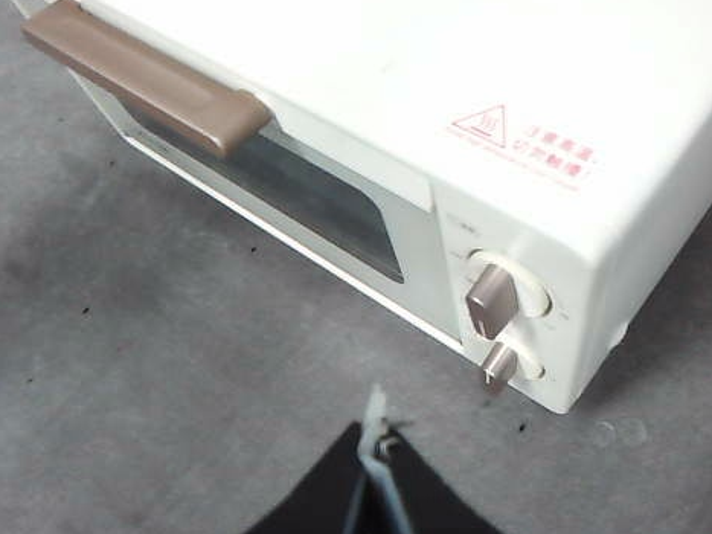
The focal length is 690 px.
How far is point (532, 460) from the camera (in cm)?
38.2
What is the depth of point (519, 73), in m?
0.243
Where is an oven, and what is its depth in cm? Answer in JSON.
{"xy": [484, 80], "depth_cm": 24.4}
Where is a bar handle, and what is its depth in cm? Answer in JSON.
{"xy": [141, 77], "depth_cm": 28.6}
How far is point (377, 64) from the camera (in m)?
0.256
